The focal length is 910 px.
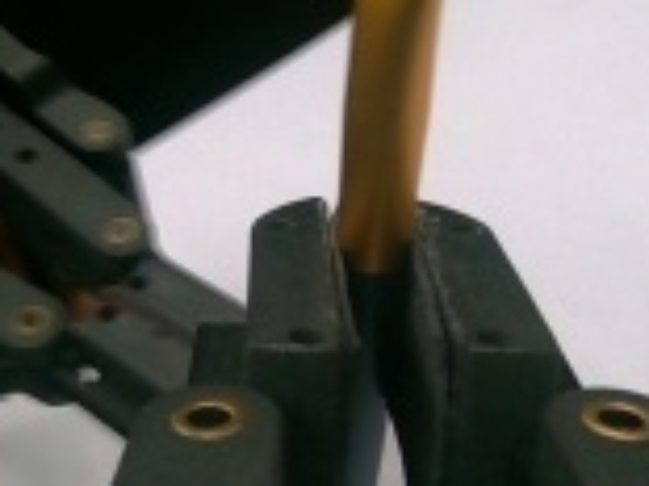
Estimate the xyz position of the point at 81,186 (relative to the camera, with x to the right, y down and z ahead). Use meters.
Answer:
(-0.040, -0.009, 0.148)

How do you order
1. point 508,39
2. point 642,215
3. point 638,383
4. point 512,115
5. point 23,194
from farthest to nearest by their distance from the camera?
point 508,39
point 512,115
point 642,215
point 638,383
point 23,194

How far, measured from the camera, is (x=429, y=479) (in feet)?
0.275

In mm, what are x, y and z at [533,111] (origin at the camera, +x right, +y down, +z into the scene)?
(82, -52, 363)

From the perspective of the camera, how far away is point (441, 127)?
385 mm

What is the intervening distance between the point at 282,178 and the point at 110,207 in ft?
0.864

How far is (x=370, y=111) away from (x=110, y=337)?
6.3cm

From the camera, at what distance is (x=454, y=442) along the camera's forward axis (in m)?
0.080

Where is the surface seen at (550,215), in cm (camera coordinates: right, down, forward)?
(7.4, -0.9, 30.2)

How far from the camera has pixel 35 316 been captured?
13.7 centimetres

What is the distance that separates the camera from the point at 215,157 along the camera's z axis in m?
0.457

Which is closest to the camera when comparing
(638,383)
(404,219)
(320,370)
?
(320,370)

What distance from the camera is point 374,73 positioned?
0.090 m

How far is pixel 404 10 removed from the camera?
8.6 cm

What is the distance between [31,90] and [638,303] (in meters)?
0.172

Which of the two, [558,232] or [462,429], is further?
[558,232]

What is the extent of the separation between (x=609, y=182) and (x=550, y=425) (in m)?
0.247

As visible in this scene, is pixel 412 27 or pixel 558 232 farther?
pixel 558 232

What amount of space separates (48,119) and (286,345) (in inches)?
3.68

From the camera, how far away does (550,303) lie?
26.7 cm

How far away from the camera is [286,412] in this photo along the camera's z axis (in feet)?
0.256

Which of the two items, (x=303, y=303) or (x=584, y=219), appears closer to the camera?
(x=303, y=303)
